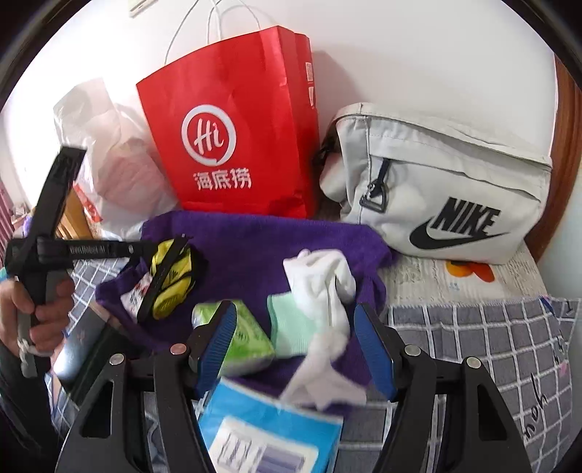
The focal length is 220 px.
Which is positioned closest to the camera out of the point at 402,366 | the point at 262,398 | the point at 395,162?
the point at 402,366

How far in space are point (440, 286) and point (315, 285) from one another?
0.534 feet

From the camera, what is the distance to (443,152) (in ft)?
0.609

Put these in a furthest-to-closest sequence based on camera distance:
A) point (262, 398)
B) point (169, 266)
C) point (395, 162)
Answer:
point (169, 266) > point (395, 162) > point (262, 398)

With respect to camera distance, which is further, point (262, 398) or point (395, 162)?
point (395, 162)

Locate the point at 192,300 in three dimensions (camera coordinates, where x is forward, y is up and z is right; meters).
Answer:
(0.245, -0.064, -0.124)

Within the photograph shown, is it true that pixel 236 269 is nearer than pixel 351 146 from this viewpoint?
No

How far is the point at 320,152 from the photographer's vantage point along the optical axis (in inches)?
11.78

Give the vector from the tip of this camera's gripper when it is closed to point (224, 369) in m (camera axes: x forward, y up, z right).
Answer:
(0.018, -0.056, -0.055)

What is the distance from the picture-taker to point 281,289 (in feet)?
0.816

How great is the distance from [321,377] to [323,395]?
0.061 feet

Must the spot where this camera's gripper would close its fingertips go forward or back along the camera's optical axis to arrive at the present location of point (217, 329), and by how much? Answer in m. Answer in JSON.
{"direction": "back", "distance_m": 0.043}

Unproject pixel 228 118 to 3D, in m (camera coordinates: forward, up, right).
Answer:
(0.221, 0.151, -0.078)

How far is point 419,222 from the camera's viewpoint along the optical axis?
227 mm

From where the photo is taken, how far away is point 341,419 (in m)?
0.106

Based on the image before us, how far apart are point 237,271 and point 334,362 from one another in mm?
169

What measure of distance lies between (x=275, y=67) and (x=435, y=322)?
311mm

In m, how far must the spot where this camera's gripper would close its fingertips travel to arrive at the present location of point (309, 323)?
0.070

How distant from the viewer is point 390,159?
216 mm

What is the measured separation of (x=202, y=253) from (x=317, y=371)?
229 millimetres

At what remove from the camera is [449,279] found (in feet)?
0.764

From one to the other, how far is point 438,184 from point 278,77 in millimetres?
202

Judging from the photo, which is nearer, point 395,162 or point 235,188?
point 395,162

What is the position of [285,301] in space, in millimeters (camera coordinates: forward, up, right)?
(222, -54, -10)

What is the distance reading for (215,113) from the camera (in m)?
0.219

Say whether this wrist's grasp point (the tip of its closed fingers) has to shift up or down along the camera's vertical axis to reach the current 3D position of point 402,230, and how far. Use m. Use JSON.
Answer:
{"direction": "up", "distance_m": 0.056}

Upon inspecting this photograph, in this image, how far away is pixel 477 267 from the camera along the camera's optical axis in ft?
0.767
